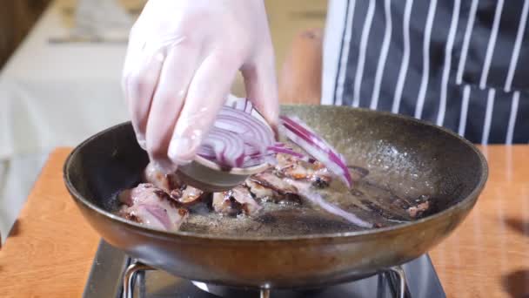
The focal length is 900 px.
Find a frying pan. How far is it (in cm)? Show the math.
Location: (293, 234)
Opposite edges: (74, 227), (481, 189)
Apparent size = sqrt((481 - 74)^2 + (227 - 189)^2) = 409 px
Real size ≈ 26.7 cm
Distance = focal length * real size / apparent size = 900 * 26.7 / 409 = 58.8 cm
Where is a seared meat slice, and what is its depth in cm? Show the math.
Location: (151, 207)
Opposite edges: (119, 195), (184, 220)
Apparent size = sqrt((184 - 119)^2 + (220 - 195)^2) = 70 px
Real size ≈ 4.6 cm
Distance = focal length * real size / apparent size = 900 * 4.6 / 70 = 59.1 cm
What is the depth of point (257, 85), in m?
0.614
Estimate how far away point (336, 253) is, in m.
0.494
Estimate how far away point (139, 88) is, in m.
0.556
